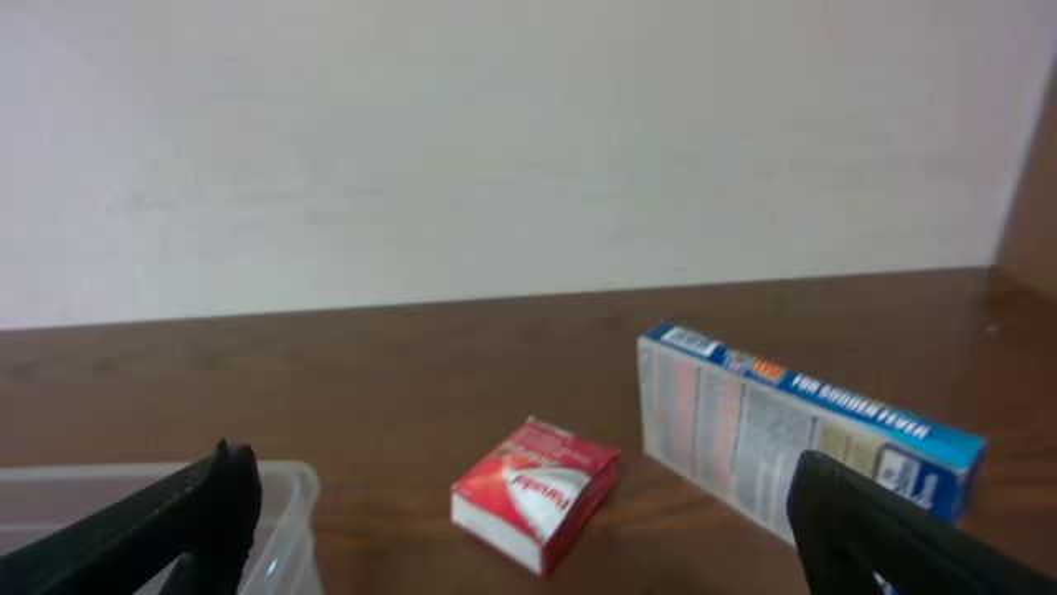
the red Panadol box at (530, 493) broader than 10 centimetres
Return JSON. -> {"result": false}
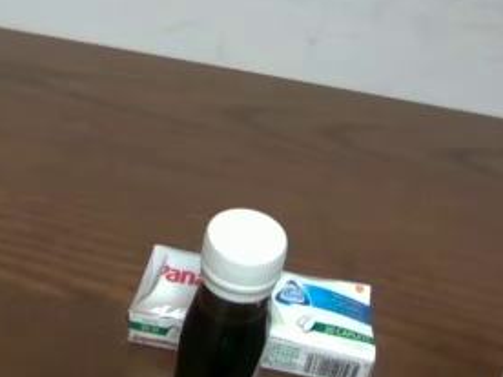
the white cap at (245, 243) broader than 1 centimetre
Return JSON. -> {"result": true}
